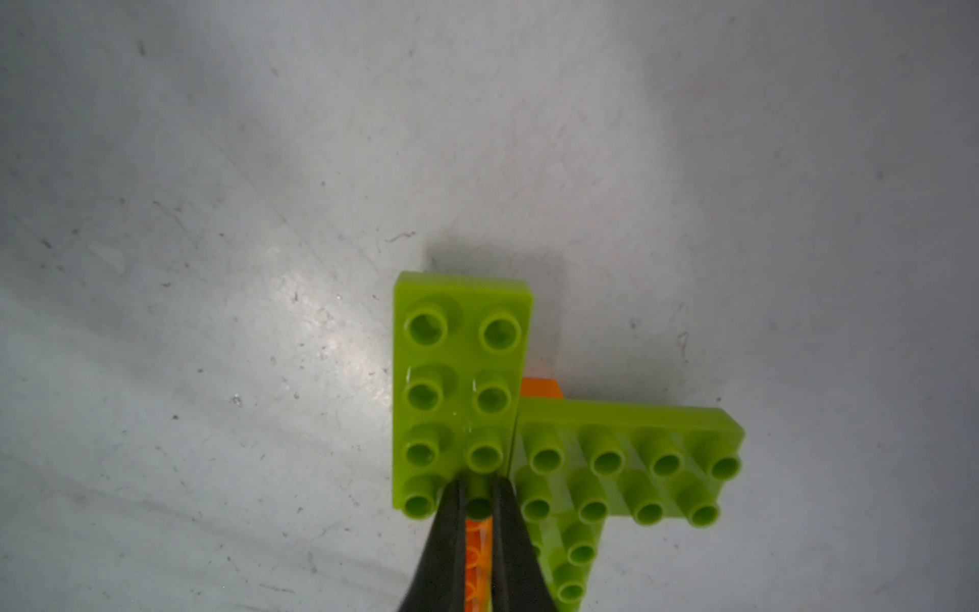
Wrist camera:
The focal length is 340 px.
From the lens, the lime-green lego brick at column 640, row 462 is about ten centimetres away.
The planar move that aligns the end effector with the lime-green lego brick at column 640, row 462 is four centimetres right and one centimetre up.
